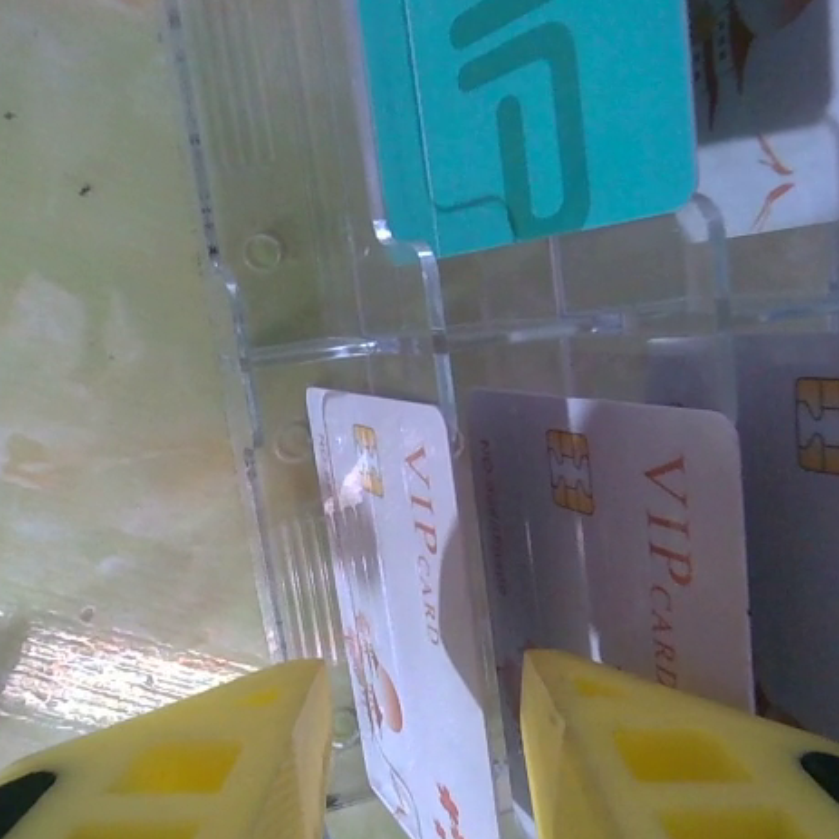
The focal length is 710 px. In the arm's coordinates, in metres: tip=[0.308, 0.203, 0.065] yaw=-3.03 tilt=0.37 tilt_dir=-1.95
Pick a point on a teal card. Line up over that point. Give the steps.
Teal card: pixel (535, 102)
Spot straight below the gripper: (408, 642)
Gap right in the image ≈ 0.014 m
Gap up in the image ≈ 0.074 m
Image right, in the arm's axes = (cos(yaw), sin(yaw)) = (cos(-3.03), sin(-3.03)) = (-0.994, -0.111)
Image up, in the arm's axes = (-sin(yaw), cos(yaw)) = (0.111, -0.994)
Move = gap right × image right + gap up × image up = 0.014 × (-0.994, -0.111) + 0.074 × (0.111, -0.994) = (-0.006, -0.075) m
Goal = tip + move = (0.308, 0.203) + (-0.006, -0.075) = (0.302, 0.128) m
Length of the move = √((-0.006)² + (-0.075)²) = 0.075 m
Already lined up (within 0.02 m)? 0.075 ≥ 0.02, so no
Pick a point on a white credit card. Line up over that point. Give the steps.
White credit card: pixel (381, 450)
Spot straight below the gripper: (408, 642)
Gap right in the image ≈ -0.002 m
Gap up in the image ≈ 0.029 m
Image right, in the arm's axes = (cos(yaw), sin(yaw)) = (cos(-3.03), sin(-3.03)) = (-0.994, -0.111)
Image up, in the arm's axes = (-sin(yaw), cos(yaw)) = (0.111, -0.994)
Move = gap right × image right + gap up × image up = -0.002 × (-0.994, -0.111) + 0.029 × (0.111, -0.994) = (0.005, -0.029) m
Goal = tip + move = (0.308, 0.203) + (0.005, -0.029) = (0.313, 0.174) m
Length of the move = √(0.005² + (-0.029)²) = 0.029 m
Already lined up (within 0.02 m)? 0.029 ≥ 0.02, so no
